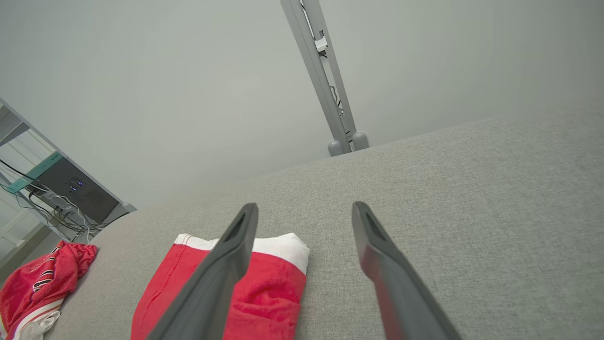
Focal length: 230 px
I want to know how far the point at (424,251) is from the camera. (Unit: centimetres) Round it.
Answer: 21
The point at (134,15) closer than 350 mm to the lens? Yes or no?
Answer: no
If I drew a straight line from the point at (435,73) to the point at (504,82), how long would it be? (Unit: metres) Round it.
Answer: 0.15
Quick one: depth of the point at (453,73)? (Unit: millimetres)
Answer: 510
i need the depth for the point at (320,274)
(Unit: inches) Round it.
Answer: 9
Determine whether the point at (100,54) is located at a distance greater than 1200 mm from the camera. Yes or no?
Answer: no
